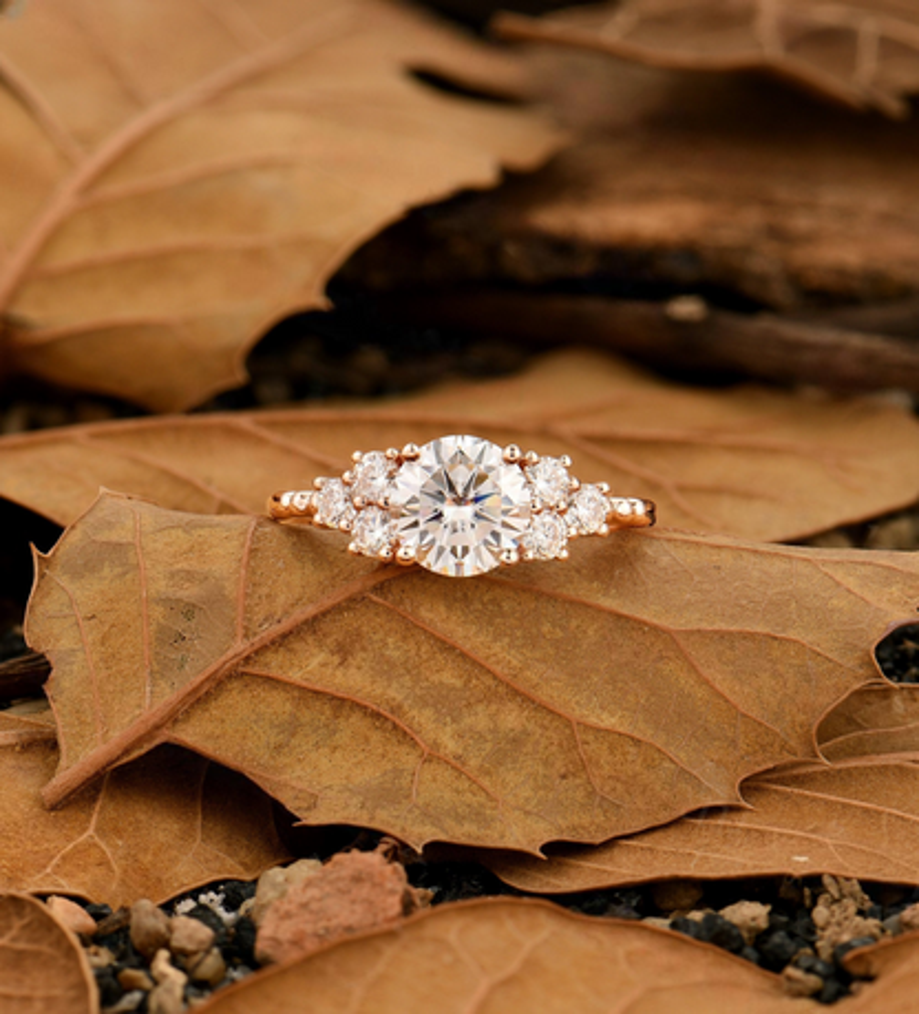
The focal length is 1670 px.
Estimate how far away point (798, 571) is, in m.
0.080
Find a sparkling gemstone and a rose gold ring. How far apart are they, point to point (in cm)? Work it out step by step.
Sparkling gemstone: at (460, 507), depth: about 8.4 cm
Rose gold ring: at (462, 507), depth: about 8.4 cm
Difference in the image plane: about 0.0 cm
Depth difference = 8.4 - 8.4 = 0.0 cm
Distance = sqrt(difference in the image plane^2 + depth difference^2) = sqrt(0.0^2 + 0.0^2) = 0.0 cm
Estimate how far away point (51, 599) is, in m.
0.079
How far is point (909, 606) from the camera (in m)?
0.078
